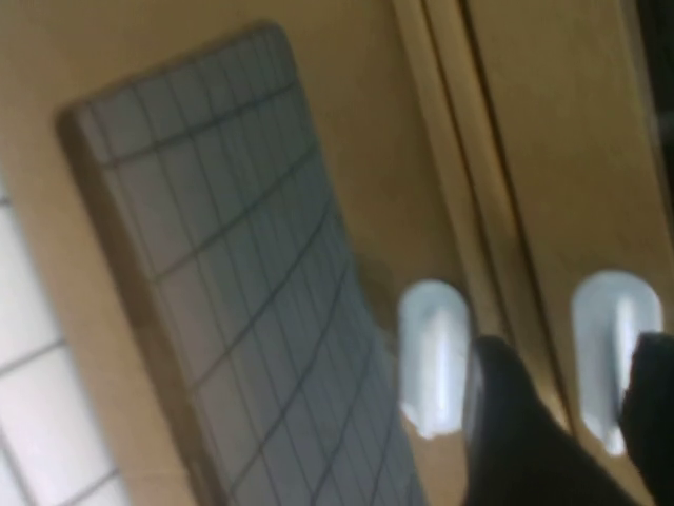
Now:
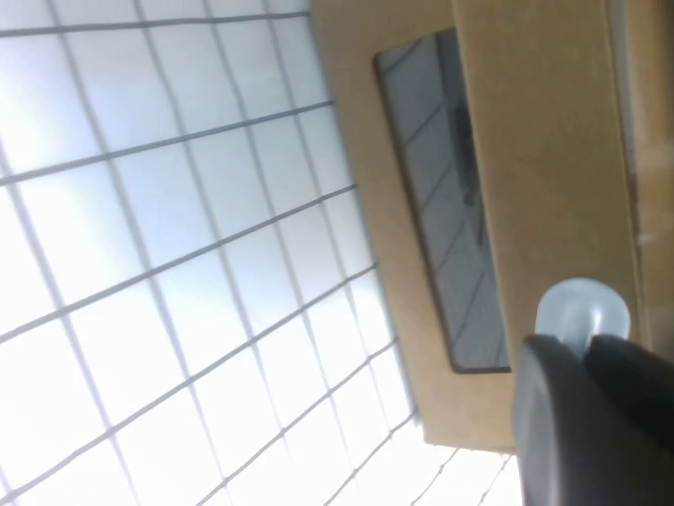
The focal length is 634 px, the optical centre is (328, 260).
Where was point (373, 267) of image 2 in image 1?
[122, 468]
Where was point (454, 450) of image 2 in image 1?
out of view
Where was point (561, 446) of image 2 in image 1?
on the gripper
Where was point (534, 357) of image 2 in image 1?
on the gripper
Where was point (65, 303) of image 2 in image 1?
out of view
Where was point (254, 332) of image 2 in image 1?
out of view
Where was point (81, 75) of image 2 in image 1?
out of view
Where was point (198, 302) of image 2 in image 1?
out of view
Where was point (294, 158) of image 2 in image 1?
out of view
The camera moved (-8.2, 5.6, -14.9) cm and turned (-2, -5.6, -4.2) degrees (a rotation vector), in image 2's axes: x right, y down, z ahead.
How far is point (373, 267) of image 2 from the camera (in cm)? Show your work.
Match in image 1: (122, 468)
Lens distortion: small
With the camera's turn undone = (122, 468) rotated by (2, 5.6, 4.2) degrees = (177, 426)
Parallax in x = 177 - 373 = -196 px
Pixels from centre = 177 - 328 = -151 px
Depth = (focal length × move right - pixels from centre × move ahead) / parallax = (634 × (-8.2) - (-151) × (-14.9)) / (-196) = (-5198.8 - 2249.9) / (-196) = -7448.7 / (-196) = 38.0 cm
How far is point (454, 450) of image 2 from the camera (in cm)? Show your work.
Match in image 1: out of view, so can't triangulate
Depth ≈ 43.8 cm
